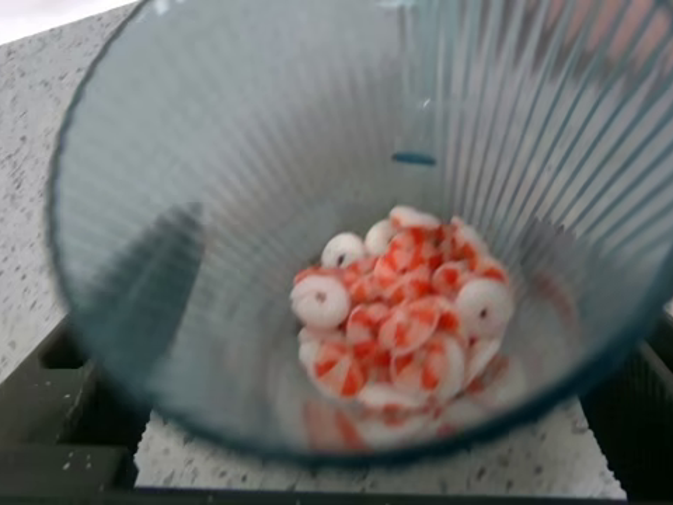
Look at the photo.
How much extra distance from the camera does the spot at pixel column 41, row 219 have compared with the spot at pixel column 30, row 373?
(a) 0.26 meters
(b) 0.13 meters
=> b
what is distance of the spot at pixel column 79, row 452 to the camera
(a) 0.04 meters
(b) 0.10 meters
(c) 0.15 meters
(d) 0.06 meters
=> d
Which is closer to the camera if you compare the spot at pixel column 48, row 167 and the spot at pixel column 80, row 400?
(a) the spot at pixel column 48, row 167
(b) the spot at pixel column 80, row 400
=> b
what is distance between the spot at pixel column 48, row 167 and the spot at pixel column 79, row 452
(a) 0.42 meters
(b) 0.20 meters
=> b
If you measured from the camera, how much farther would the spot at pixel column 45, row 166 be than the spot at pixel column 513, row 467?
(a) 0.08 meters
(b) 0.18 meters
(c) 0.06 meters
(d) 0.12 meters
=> a
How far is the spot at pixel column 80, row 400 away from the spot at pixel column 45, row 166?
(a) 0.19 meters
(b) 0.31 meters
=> a
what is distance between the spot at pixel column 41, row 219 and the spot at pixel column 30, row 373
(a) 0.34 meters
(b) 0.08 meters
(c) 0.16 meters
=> c
